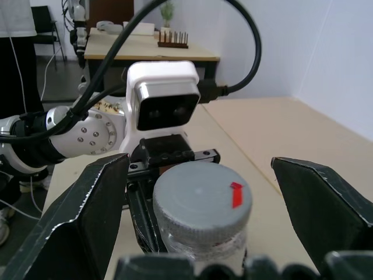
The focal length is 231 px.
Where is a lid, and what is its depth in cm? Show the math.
Position in the image: (200, 200)
Endpoints: (154, 202), (251, 202)
Size in pixels = 251 - 154 = 97 px
True size ≈ 4.2 cm
Depth = focal length · true size / size in pixels = 231 · 4.2 / 97 = 10.0 cm
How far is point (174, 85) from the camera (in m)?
0.142
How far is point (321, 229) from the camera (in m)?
0.071
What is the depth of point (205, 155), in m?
0.179
